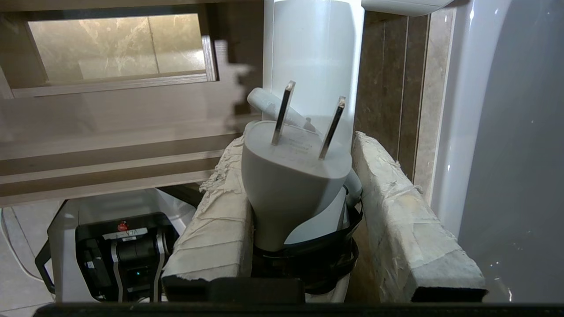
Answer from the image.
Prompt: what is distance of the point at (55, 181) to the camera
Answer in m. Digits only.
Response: 0.525

